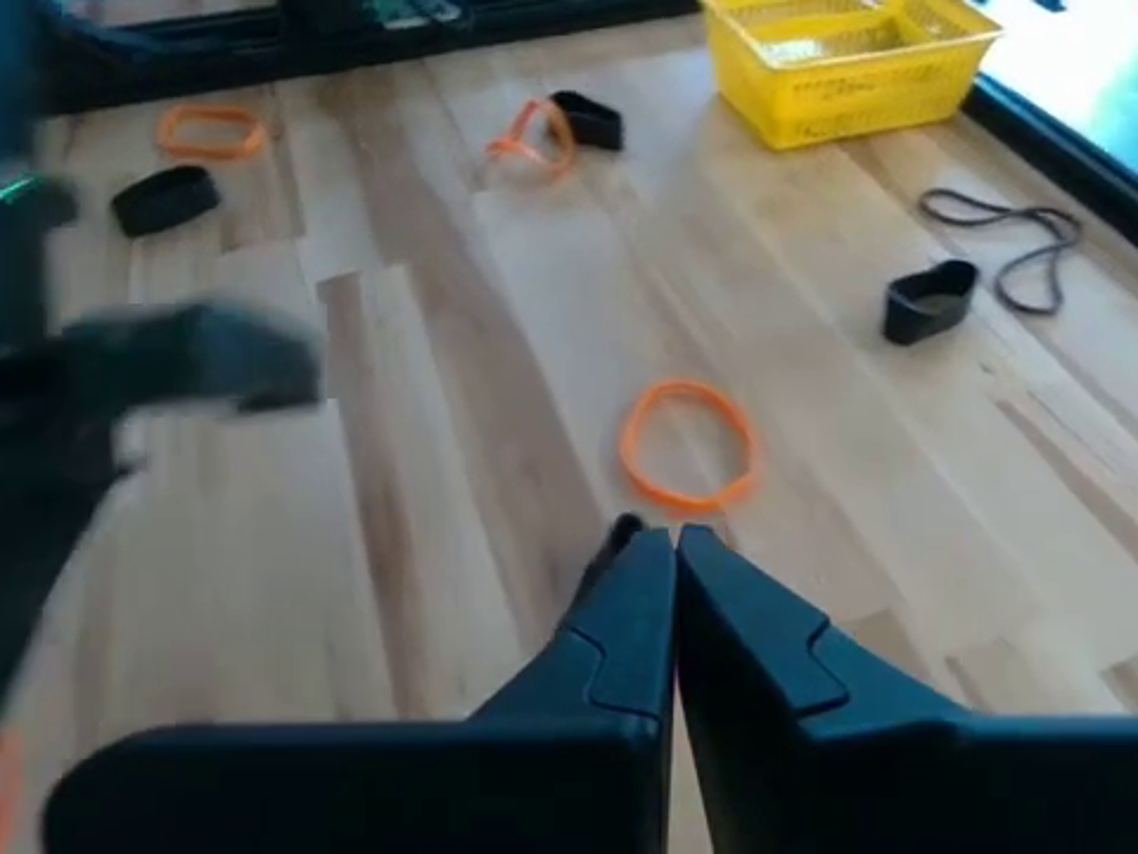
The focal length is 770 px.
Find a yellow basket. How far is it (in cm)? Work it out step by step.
Position in the image: (838, 69)
Edges: (717, 74), (975, 74)
Size in pixels = 975 − 717 = 258 px
True size ≈ 15.0 cm
Depth = focal length × true size ÷ size in pixels = 770 × 15.0 ÷ 258 = 44.8 cm
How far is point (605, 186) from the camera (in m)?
0.433
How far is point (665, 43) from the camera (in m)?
0.546
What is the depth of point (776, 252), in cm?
39.6
